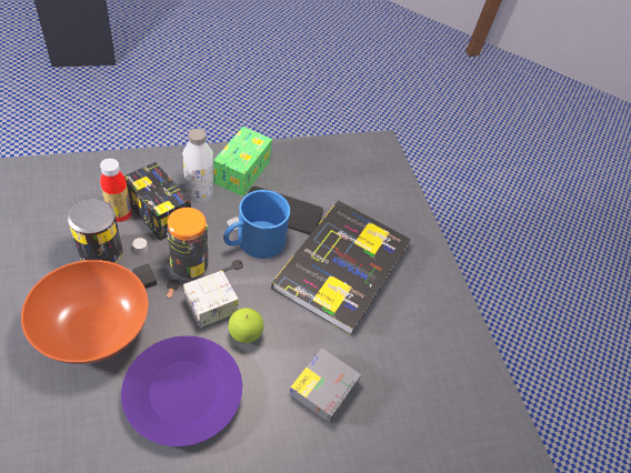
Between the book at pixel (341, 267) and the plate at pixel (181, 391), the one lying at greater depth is the book.
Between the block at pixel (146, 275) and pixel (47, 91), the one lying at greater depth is pixel (47, 91).
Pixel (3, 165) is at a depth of 1154 millimeters.
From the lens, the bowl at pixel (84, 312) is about 978 millimeters away.
